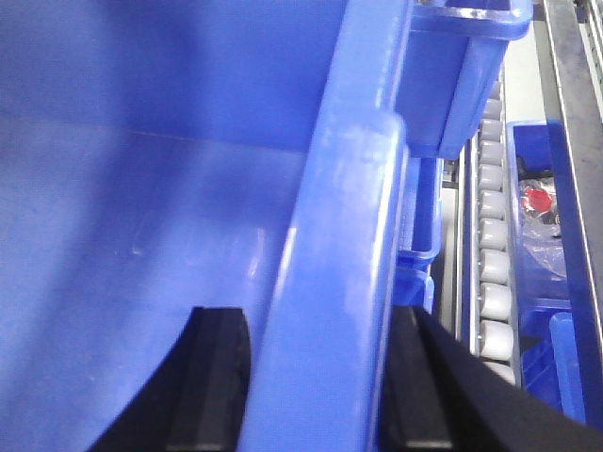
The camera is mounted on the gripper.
Depth of point column 467, row 92 from the viewer?
(a) 399 mm
(b) 204 mm
a

Is the rollers at pixel column 491, row 246 further back in the scene than point column 118, row 191?
(a) No
(b) Yes
b

I'm wondering how far the rollers at pixel column 491, row 246 is from point column 118, row 191.
(a) 1151 mm
(b) 520 mm
(c) 774 mm
(d) 350 mm
d

What is the direct line distance between point column 138, row 72 and point column 335, row 267?
(a) 124 mm
(b) 216 mm
b

From the camera, how far is point column 36, row 282?
(a) 437 mm
(b) 274 mm
(c) 697 mm
b

How far back from the lens is point column 373, row 195?
(a) 114 mm
(b) 62 mm
(c) 207 mm
a

Has point column 335, row 267 got more than 200 mm of space between it and the camera?
(a) No
(b) Yes
a

